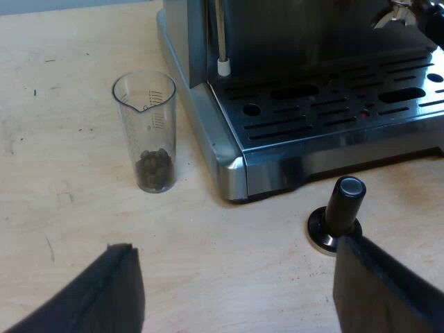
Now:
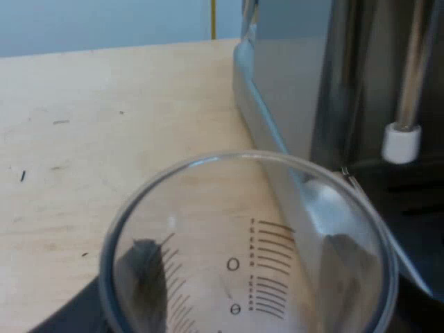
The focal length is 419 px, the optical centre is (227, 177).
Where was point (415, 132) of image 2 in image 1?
[227, 62]
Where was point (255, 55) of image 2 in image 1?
[167, 20]
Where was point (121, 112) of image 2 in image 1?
[87, 54]
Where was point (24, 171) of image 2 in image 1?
[35, 90]
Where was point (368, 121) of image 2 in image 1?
[213, 57]
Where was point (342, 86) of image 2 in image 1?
[198, 41]
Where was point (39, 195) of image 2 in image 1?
[47, 102]
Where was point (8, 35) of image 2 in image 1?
out of view
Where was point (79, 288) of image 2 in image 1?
[80, 144]
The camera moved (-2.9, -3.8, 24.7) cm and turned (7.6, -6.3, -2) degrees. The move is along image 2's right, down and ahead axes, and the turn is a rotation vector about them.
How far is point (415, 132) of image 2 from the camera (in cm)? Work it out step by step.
In image 1: (227, 62)
Lens distortion: small
Without the rotation = (227, 62) rotated by (-7.6, 6.3, 2) degrees = (276, 120)
Shift in x = 276 − 415 = -139 px
Pixels from centre = 276 − 227 = 49 px
Depth = (focal length × move right − pixels from centre × move ahead) / shift = (419 × (-2.9) − 49 × 24.7) / (-139) = (-1215.1 − 1210.3) / (-139) = -2425.4 / (-139) = 17.4 cm
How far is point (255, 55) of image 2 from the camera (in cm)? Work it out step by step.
In image 1: (167, 20)
Lens distortion: small
Without the rotation = (167, 20) rotated by (-7.6, 6.3, 2) degrees = (219, 81)
Shift in x = 219 − 255 = -36 px
Pixels from centre = 219 − 227 = -8 px
Depth = (focal length × move right − pixels from centre × move ahead) / shift = (419 × (-2.9) − (-8) × 24.7) / (-36) = (-1215.1 − (-197.6)) / (-36) = -1017.5 / (-36) = 28.3 cm
